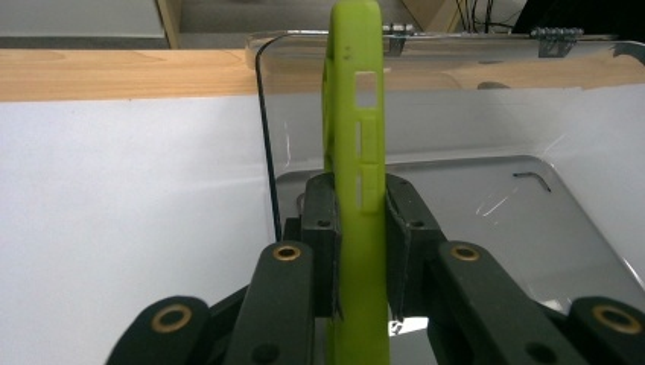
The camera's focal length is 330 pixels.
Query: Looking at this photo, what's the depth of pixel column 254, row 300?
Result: Roughly 2.3 in from the viewpoint.
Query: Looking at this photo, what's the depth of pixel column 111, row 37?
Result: Roughly 47.4 in from the viewpoint.
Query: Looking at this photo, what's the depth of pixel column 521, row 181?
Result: Roughly 9.7 in from the viewpoint.
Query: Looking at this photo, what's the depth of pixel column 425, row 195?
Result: Roughly 8.9 in from the viewpoint.
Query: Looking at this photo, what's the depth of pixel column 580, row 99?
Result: Roughly 12.6 in from the viewpoint.
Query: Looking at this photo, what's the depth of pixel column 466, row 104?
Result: Roughly 11.5 in from the viewpoint.
